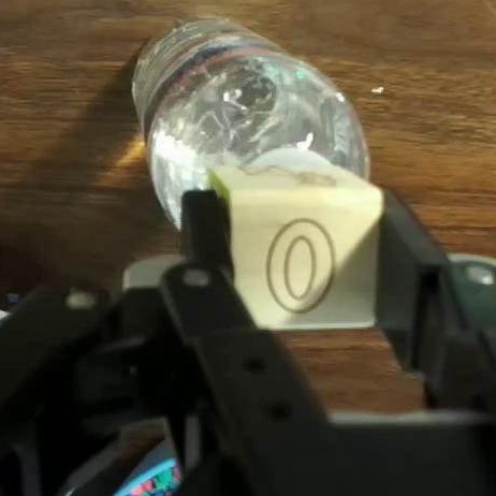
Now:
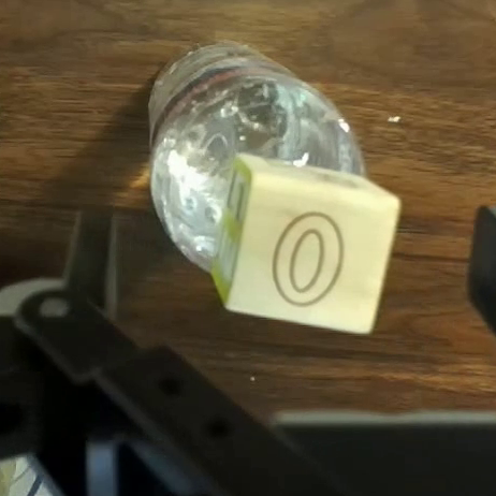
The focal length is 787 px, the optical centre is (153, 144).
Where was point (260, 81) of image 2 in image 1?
[254, 61]
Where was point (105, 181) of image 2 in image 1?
[90, 162]
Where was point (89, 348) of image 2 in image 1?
on the gripper
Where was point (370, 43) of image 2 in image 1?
[353, 14]
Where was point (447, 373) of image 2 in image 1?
hidden
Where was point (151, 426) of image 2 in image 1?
on the gripper
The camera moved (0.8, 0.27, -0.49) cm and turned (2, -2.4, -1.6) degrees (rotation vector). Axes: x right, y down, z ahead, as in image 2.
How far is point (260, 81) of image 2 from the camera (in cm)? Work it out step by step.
In image 1: (254, 61)
Lens distortion: small
With the camera's turn undone = (254, 61) rotated by (-2, 2.4, 1.6) degrees = (289, 92)
Shift in x = 289 - 260 = 29 px
Pixels from centre = 289 - 153 = 136 px
Depth = (focal length × move right - pixels from centre × move ahead) / shift = (787 × 0.8 - 136 × (-0.49)) / 29 = (629.6 - (-66.64)) / 29 = 696.24 / 29 = 24.0 cm
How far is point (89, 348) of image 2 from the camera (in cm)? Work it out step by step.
In image 1: it moves with the camera, so can't triangulate
Depth ≈ 10.9 cm
